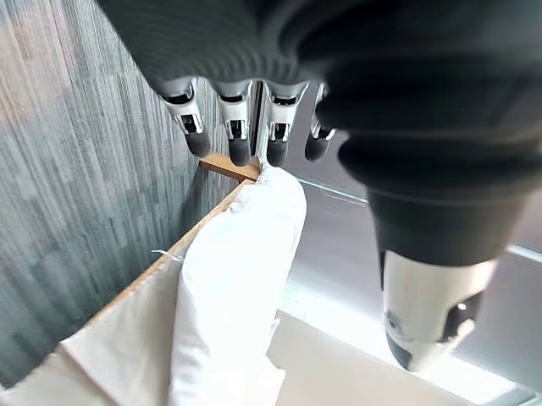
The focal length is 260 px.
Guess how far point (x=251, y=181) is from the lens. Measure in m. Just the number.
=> 1.139
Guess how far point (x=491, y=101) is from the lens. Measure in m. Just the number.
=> 0.051
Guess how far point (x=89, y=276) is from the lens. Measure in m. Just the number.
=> 0.864
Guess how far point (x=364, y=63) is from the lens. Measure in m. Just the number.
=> 0.056
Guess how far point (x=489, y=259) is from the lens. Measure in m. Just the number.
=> 0.078
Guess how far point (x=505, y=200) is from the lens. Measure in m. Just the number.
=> 0.063
